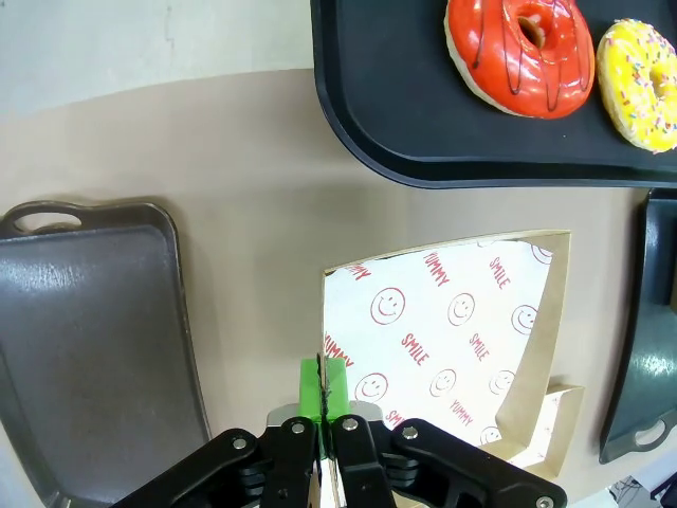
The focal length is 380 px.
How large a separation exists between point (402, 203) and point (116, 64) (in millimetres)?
297

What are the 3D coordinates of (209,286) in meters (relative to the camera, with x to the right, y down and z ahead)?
(-0.108, 0.022, 0.328)

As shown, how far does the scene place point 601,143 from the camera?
194 millimetres

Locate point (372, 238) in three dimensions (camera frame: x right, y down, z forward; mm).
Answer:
(36, -20, 336)

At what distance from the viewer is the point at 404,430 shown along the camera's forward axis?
0.317 feet

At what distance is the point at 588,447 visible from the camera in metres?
0.421

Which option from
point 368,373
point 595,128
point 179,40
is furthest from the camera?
point 179,40

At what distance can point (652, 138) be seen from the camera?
0.570 ft

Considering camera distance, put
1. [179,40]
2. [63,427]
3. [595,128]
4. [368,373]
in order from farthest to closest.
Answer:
[63,427]
[179,40]
[595,128]
[368,373]

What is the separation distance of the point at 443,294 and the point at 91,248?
0.307 metres

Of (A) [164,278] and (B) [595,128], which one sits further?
(A) [164,278]

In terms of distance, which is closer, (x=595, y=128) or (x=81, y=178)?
(x=595, y=128)

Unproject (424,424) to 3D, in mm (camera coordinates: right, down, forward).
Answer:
(26, 45, 98)

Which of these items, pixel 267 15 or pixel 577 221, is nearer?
pixel 267 15

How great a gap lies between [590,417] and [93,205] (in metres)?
0.628

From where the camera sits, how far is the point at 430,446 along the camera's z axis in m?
0.089

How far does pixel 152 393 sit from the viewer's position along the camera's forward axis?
33.5 cm

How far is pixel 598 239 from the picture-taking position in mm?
362

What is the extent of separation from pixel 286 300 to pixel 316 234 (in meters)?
0.064

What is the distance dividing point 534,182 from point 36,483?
24.62 inches

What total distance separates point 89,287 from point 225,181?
16.7cm

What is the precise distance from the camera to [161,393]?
336 millimetres

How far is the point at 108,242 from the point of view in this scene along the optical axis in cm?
30.7
